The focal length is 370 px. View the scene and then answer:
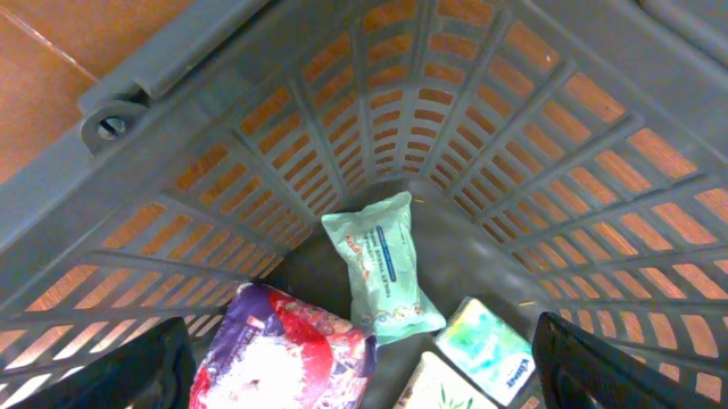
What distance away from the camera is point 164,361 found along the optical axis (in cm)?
8.5

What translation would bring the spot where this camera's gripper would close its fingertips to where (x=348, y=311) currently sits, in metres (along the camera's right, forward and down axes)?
(-0.015, 0.243, 0.064)

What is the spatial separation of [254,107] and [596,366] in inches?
5.57

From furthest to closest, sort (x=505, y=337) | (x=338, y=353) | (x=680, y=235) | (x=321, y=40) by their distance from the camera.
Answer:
(x=505, y=337) > (x=338, y=353) > (x=680, y=235) > (x=321, y=40)

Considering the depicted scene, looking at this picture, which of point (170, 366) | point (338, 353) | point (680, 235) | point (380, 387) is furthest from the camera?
point (380, 387)

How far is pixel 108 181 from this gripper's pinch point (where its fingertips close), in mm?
100

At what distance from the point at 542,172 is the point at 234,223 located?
7.23 inches

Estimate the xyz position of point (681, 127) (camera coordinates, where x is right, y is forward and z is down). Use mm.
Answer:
(118, 137, -29)

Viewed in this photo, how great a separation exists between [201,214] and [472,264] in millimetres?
247

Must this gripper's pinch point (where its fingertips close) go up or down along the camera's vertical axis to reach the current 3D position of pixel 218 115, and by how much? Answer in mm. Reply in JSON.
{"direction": "up", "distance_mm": 68}

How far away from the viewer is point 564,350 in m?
0.079

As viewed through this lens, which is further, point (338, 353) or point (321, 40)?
point (338, 353)

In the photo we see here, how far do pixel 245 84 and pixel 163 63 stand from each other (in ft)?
0.098

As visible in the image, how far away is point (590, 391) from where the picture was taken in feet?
0.227

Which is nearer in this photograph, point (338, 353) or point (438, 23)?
point (438, 23)

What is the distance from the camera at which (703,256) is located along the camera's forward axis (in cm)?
17.0

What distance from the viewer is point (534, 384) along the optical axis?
30.3 cm

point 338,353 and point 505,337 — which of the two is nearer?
point 338,353

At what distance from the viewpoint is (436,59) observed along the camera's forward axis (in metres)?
0.198

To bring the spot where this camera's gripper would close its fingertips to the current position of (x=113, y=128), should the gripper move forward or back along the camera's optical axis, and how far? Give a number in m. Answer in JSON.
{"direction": "forward", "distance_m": 0.019}

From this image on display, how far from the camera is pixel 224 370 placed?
0.272 m

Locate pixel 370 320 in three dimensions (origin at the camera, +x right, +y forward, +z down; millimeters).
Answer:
(3, 305, 95)

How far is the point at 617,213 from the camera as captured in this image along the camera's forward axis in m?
0.193

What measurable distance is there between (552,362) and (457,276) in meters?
0.263

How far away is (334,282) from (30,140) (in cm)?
26.6

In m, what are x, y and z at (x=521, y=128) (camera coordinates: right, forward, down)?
(0.086, 0.204, -0.043)

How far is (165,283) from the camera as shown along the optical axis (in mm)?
206
